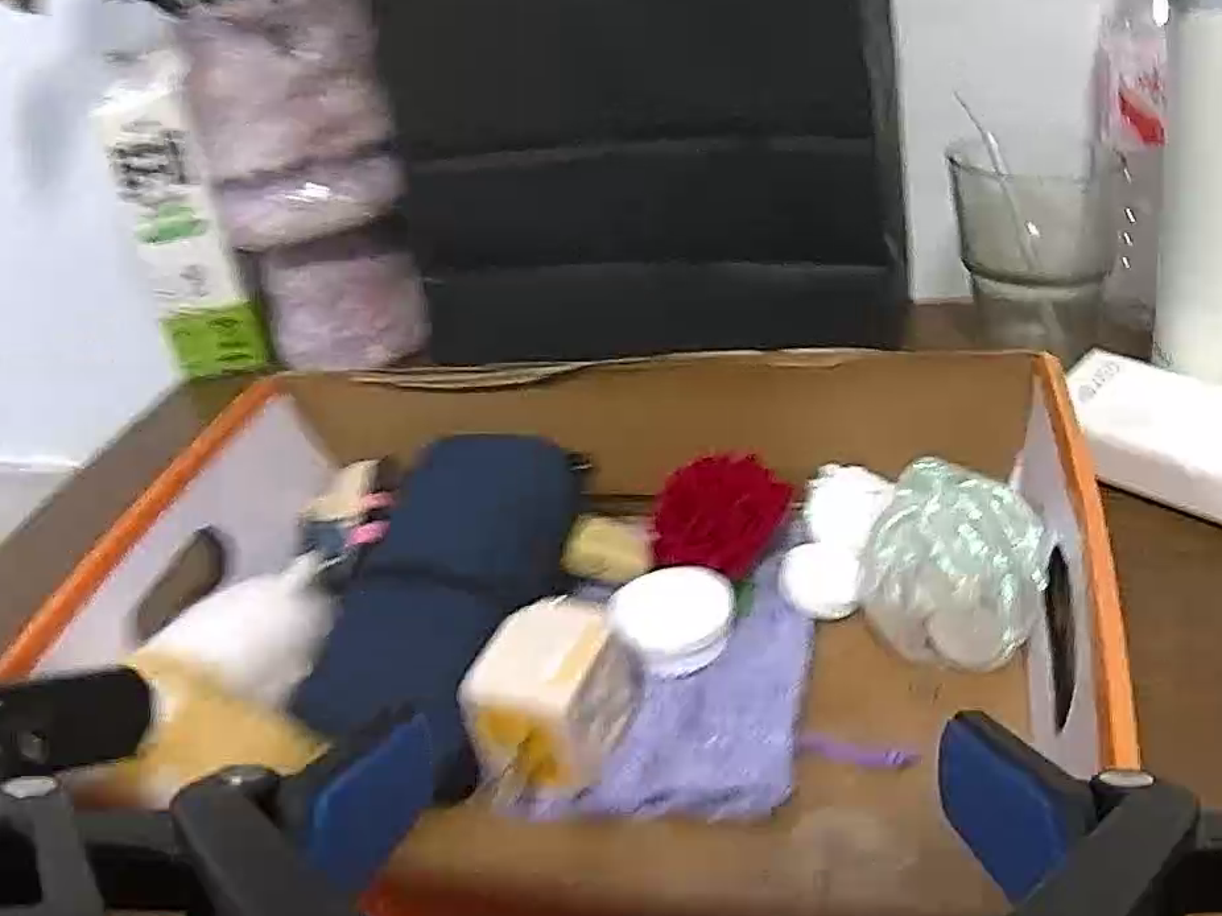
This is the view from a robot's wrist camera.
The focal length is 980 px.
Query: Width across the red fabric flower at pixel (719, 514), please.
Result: 0.046 m
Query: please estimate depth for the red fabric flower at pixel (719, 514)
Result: 0.349 m
